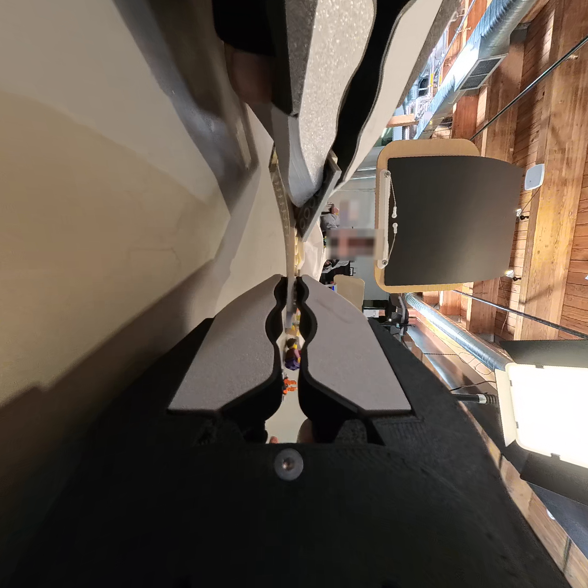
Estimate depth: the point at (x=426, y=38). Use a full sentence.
Looking through the camera, the point at (x=426, y=38) is about 11 cm away.
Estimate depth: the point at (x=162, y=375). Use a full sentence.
Looking through the camera, the point at (x=162, y=375) is about 7 cm away.
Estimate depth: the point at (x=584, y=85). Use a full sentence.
Looking through the camera, the point at (x=584, y=85) is about 251 cm away.
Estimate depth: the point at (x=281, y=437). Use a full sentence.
Looking through the camera, the point at (x=281, y=437) is about 28 cm away.
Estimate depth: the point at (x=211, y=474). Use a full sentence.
Looking through the camera, the point at (x=211, y=474) is about 5 cm away.
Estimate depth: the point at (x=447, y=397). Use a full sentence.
Looking through the camera, the point at (x=447, y=397) is about 7 cm away.
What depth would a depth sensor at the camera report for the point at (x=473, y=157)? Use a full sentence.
Looking through the camera, the point at (x=473, y=157) is about 56 cm away.
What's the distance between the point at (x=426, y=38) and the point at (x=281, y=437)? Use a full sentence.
distance from the point at (x=426, y=38) to the point at (x=281, y=437) is roughly 33 cm
